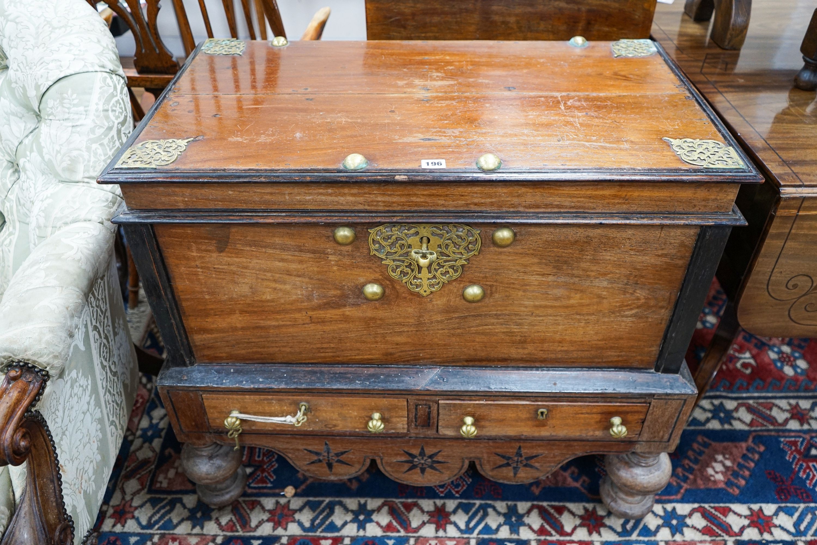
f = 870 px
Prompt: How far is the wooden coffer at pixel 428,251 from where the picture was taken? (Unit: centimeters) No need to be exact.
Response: around 143 cm

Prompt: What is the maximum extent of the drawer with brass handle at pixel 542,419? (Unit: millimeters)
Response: around 382 mm

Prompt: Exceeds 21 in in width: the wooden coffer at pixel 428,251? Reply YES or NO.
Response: YES

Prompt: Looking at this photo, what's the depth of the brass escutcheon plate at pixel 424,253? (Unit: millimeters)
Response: around 1426 mm

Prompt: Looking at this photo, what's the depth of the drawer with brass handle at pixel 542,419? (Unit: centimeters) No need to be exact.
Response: around 162 cm

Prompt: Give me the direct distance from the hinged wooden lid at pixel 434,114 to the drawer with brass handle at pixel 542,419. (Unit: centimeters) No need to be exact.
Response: around 60 cm

